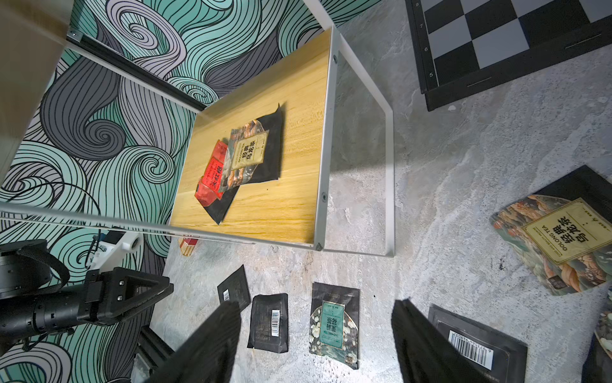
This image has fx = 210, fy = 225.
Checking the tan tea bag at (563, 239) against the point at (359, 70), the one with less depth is the tan tea bag at (563, 239).
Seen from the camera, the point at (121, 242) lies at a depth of 39 centimetres.
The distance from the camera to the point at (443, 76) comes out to 25 centimetres.
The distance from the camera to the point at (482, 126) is 25 centimetres.
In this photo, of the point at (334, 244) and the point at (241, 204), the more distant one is the point at (334, 244).
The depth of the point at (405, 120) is 31 centimetres.
